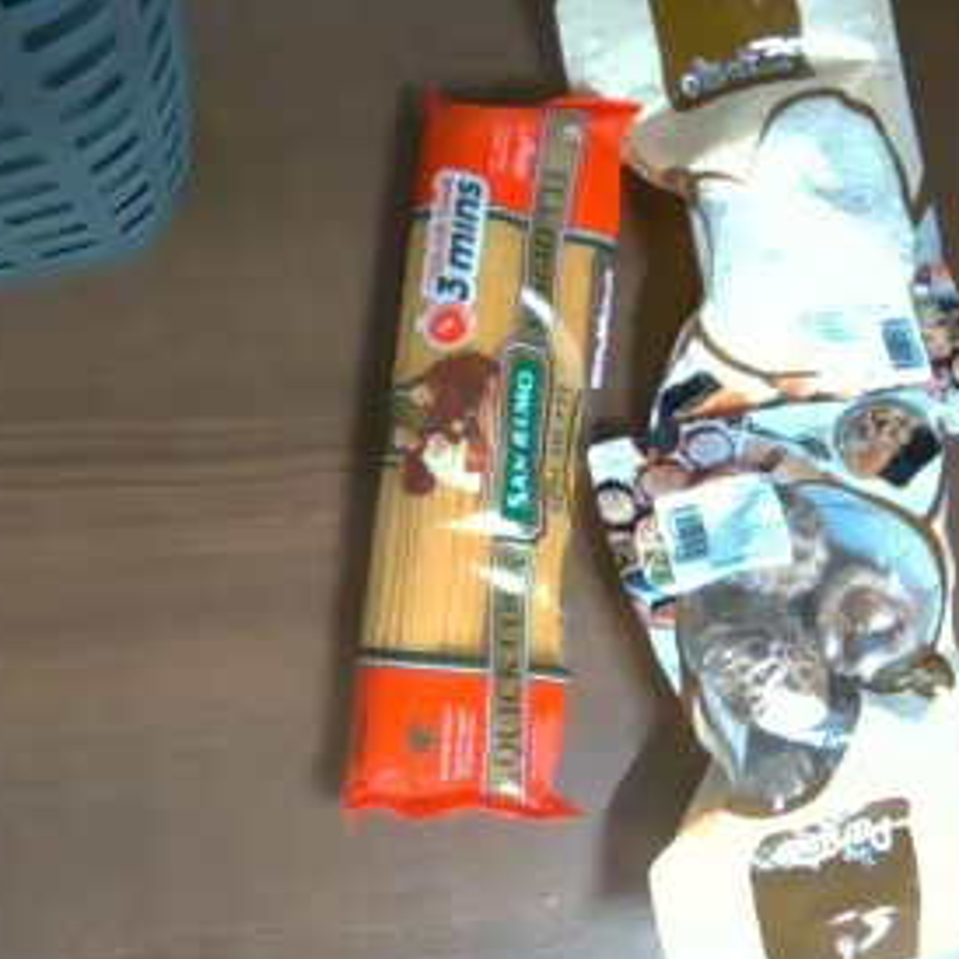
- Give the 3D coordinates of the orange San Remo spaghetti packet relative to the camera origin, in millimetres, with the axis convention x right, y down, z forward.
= (-13, 93, 427)
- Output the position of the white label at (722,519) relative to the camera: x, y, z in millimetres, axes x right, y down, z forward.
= (92, 37, 466)
